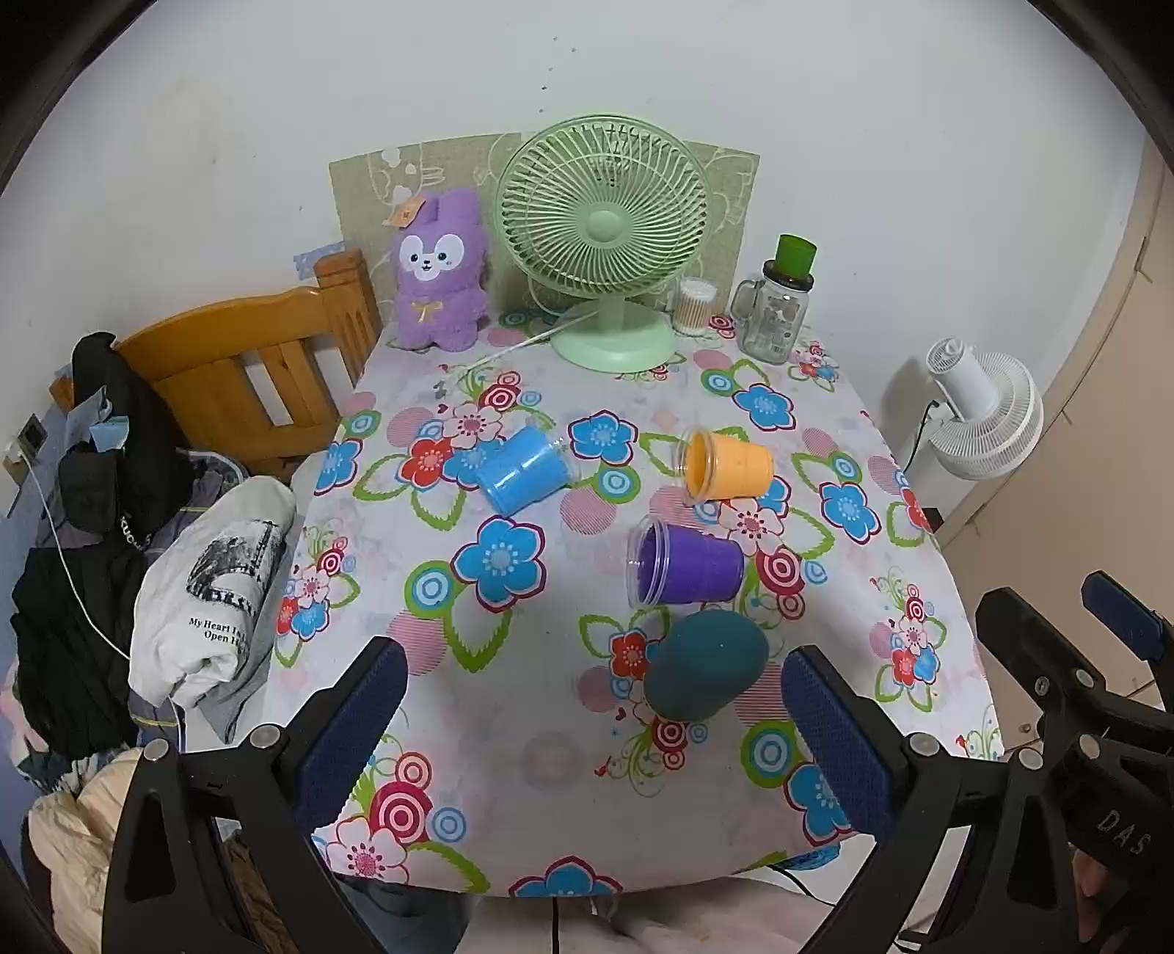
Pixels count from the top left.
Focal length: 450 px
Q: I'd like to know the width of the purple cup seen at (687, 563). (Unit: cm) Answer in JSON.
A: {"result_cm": 6.1}
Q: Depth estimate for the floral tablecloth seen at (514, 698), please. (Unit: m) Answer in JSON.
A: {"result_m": 0.325}
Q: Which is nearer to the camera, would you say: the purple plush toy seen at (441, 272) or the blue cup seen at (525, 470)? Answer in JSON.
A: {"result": "blue cup"}
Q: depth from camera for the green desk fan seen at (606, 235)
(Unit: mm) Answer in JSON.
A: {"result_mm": 373}
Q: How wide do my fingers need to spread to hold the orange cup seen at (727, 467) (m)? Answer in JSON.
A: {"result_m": 0.062}
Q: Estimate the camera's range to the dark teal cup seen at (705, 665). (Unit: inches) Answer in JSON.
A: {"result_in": 9.4}
